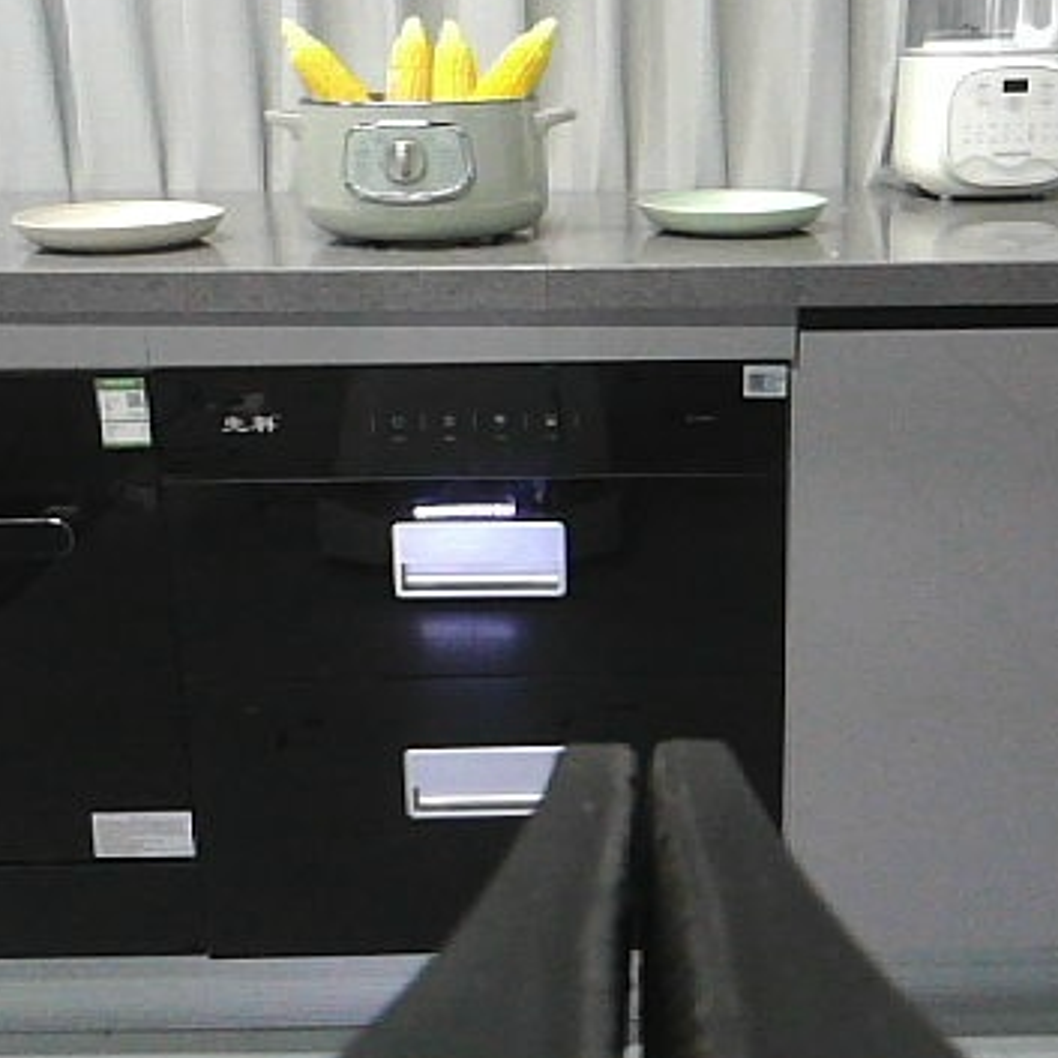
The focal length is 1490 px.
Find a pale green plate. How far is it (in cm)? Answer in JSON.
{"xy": [732, 211], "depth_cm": 146.5}
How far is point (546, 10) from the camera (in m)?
1.840
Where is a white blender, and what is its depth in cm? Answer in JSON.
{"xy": [990, 40], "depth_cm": 169.5}
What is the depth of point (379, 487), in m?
1.368
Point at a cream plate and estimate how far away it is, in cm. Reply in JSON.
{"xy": [118, 226], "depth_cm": 136.8}
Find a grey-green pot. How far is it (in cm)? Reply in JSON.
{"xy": [406, 169], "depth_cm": 135.3}
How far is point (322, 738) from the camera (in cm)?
144.6
